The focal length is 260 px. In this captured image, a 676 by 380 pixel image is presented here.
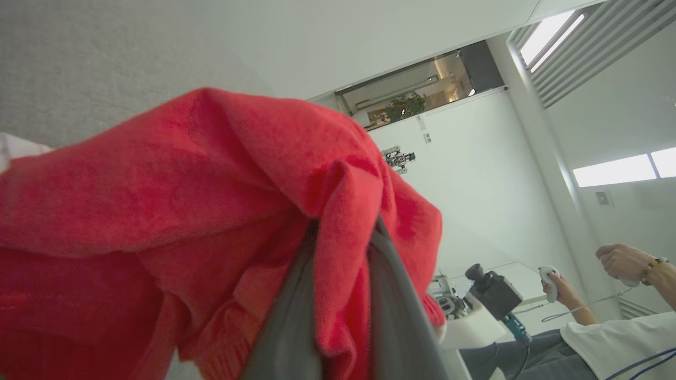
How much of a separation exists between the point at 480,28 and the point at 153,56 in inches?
38.86

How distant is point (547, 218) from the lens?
298.1 centimetres

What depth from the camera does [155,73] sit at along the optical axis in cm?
18.9

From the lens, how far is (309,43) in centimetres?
79.9

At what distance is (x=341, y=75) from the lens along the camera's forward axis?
99.8 cm

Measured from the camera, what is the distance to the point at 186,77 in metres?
0.231

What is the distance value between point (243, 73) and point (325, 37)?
52.4 cm

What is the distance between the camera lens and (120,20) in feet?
0.523

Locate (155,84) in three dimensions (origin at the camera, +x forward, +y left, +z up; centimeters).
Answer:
(18.7, 13.7, 7.4)

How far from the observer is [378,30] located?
78.9cm

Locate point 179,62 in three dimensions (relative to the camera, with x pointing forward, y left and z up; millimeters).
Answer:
(223, 141, 107)

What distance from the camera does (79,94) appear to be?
128mm

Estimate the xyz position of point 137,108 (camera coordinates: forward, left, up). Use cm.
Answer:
(16.7, 13.5, 5.0)

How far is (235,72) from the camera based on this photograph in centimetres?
34.1

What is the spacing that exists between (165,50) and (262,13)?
22.53 inches
